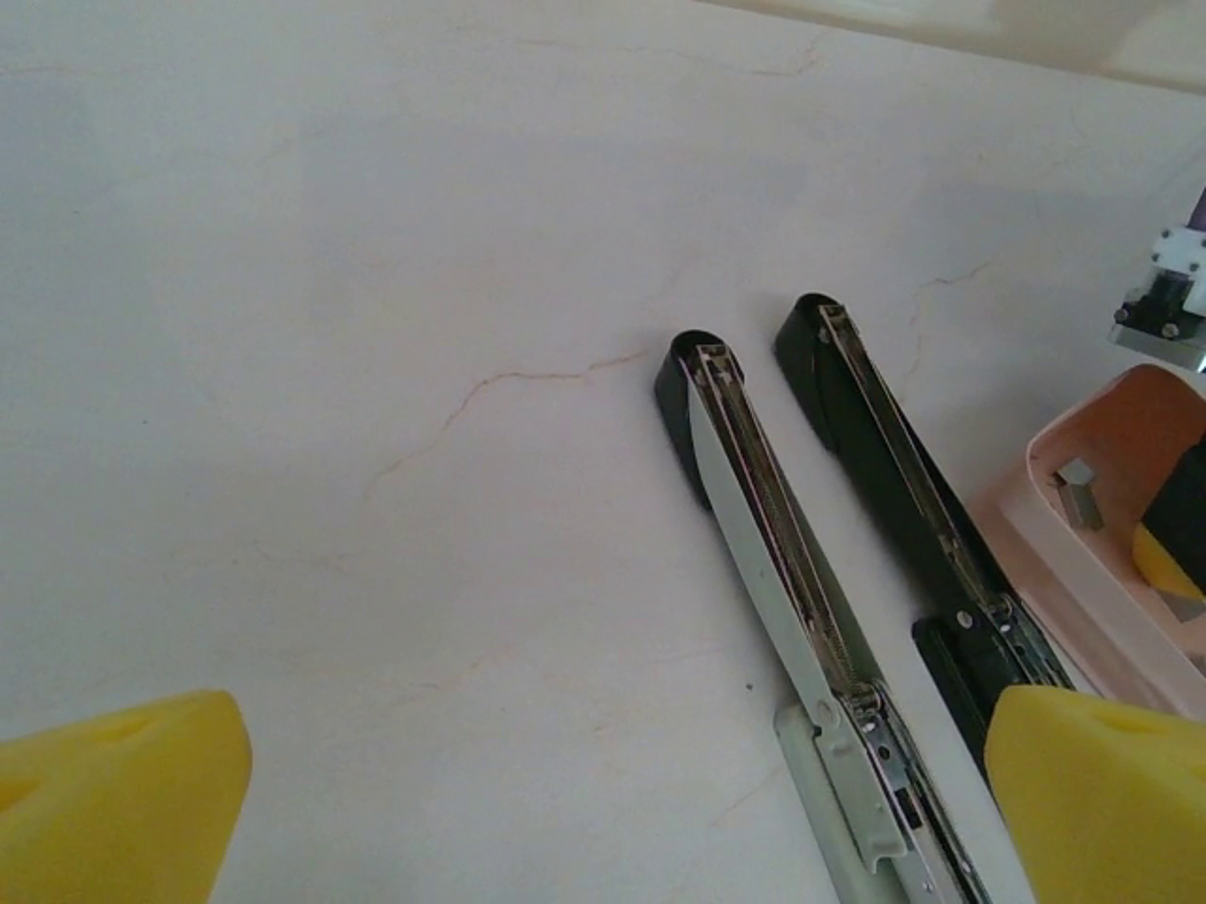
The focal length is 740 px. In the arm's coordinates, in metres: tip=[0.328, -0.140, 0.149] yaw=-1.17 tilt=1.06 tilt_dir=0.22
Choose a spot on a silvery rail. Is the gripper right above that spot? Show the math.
Silvery rail: at (782, 567)
Going straight down, the gripper lands at: (470, 838)
Gap right in the picture ~ 0.090 m
Gap up in the picture ~ 0.078 m
Picture right, in the arm's axes = (cos(yaw), sin(yaw)) = (cos(-1.17), sin(-1.17)) = (0.390, -0.921)
Picture up, in the arm's axes = (-sin(yaw), cos(yaw)) = (0.921, 0.390)
Move = gap right * picture right + gap up * picture up = 0.090 * (0.390, -0.921) + 0.078 * (0.921, 0.390) = (0.107, -0.052) m
Goal = tip + move = (0.328, -0.140) + (0.107, -0.052) = (0.435, -0.192) m
Distance to move = sqrt(0.107**2 + (-0.052)**2) = 0.119 m
Lined up (within 0.02 m)? 0.119 >= 0.02, so no
